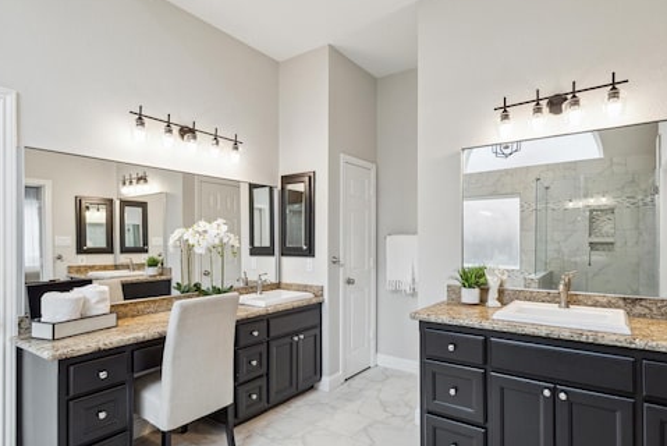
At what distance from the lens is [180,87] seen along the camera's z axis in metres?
3.05

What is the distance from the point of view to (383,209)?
411cm

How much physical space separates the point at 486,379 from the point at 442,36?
2293 mm

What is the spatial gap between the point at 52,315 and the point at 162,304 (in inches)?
31.7

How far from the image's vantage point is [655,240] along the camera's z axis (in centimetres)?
193

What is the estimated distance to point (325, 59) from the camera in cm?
354

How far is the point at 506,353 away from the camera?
72.5 inches

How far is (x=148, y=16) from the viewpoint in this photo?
2.86 meters

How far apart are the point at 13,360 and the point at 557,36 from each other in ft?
11.8

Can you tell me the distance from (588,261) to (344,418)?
2.03 metres

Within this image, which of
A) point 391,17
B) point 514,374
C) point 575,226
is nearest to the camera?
point 514,374

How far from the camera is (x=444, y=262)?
8.69 ft

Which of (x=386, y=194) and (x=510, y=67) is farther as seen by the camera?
(x=386, y=194)

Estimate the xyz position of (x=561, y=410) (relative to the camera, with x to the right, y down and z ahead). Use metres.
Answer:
(1.06, 0.87, 1.67)

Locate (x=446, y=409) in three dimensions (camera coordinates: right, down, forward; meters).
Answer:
(0.63, 1.02, 2.03)

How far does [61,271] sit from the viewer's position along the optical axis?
93.3 inches

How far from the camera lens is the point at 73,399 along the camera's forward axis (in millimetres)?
1928

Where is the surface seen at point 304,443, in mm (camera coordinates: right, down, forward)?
(-185, 1475, 2529)

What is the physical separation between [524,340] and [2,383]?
2712mm

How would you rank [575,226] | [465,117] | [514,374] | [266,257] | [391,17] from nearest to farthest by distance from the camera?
1. [514,374]
2. [575,226]
3. [465,117]
4. [391,17]
5. [266,257]

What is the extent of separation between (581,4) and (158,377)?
3369 millimetres

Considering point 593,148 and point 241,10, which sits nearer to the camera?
point 593,148

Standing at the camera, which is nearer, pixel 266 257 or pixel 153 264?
pixel 153 264
